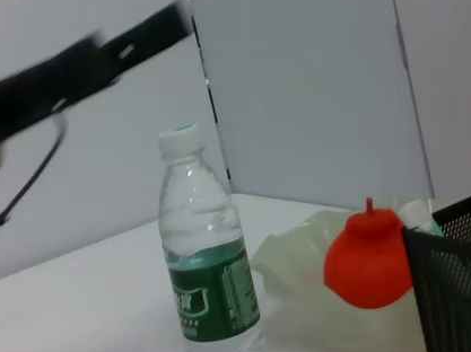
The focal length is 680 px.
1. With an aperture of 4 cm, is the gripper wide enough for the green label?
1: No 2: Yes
1: No
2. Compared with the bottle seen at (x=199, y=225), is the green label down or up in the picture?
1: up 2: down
2: down
